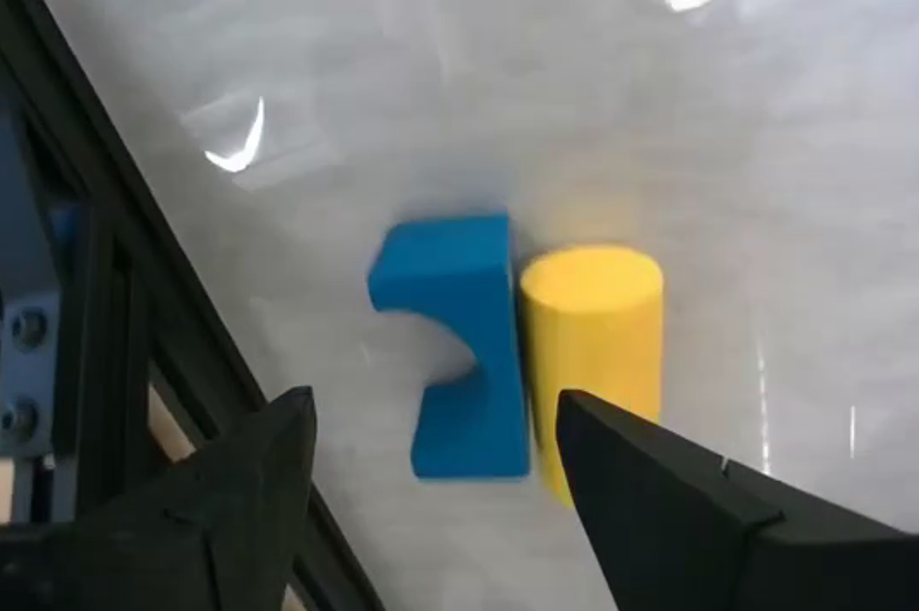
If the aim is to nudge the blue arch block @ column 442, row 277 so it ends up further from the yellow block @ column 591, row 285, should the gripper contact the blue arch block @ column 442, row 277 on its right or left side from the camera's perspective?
right
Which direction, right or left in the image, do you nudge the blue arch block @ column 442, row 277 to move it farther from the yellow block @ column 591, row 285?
left
